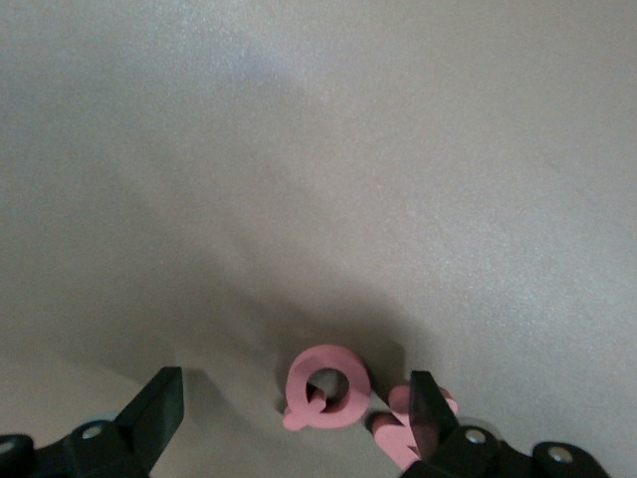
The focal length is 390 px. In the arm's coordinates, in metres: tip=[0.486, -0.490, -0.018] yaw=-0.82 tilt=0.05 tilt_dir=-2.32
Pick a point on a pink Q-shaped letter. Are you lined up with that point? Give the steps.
Pink Q-shaped letter: pixel (306, 410)
Going straight down, the gripper lands at: (297, 389)
Gap right in the image: about 0.004 m
Gap up in the image: about 0.001 m
Image right, in the arm's axes = (cos(yaw), sin(yaw)) = (cos(-0.82), sin(-0.82)) = (0.682, -0.731)
Image up, in the arm's axes = (-sin(yaw), cos(yaw)) = (0.731, 0.682)
Move = gap right * image right + gap up * image up = 0.004 * (0.682, -0.731) + 0.001 * (0.731, 0.682) = (0.003, -0.002) m
Goal = tip + move = (0.486, -0.490) + (0.003, -0.002) = (0.489, -0.492) m
Distance to move = sqrt(0.003^2 + (-0.002)^2) = 0.004 m
Lined up (within 0.02 m)? 0.004 < 0.02, so yes
